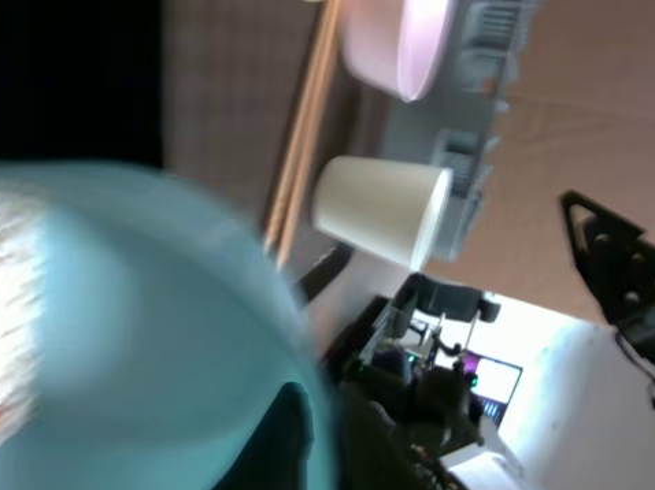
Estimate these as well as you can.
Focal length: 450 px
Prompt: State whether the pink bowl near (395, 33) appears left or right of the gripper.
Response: Right, no doubt.

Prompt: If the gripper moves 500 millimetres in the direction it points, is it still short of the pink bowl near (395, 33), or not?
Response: No.

